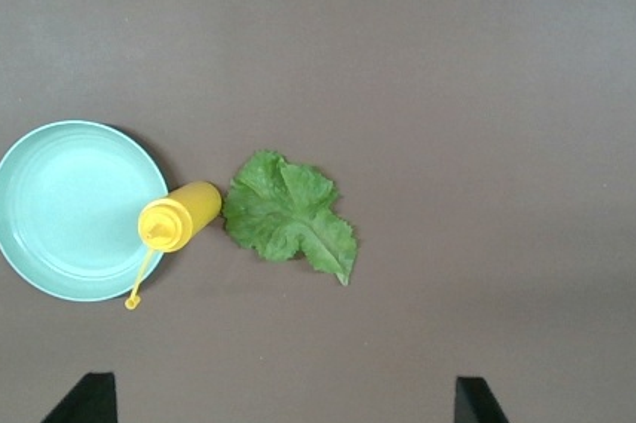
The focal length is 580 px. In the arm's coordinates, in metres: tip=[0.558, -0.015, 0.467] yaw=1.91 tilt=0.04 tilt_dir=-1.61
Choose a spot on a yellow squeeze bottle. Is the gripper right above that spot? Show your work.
Yellow squeeze bottle: at (171, 218)
Spot straight below the gripper: (330, 193)
Offset right in the picture ≈ -0.131 m
Offset up in the picture ≈ -0.005 m
Picture right, in the arm's axes = (cos(yaw), sin(yaw)) = (cos(1.91), sin(1.91)) = (-0.333, 0.943)
Picture up, in the arm's axes = (-sin(yaw), cos(yaw)) = (-0.943, -0.333)
Move = offset right × picture right + offset up × picture up = -0.131 × (-0.333, 0.943) + (-0.005) × (-0.943, -0.333) = (0.048, -0.122) m
Target = tip + move = (0.558, -0.015) + (0.048, -0.122) = (0.606, -0.137) m
Length of the move = √(0.048² + (-0.122)²) = 0.131 m
Lined up (within 0.02 m)? 0.131 ≥ 0.02, so no
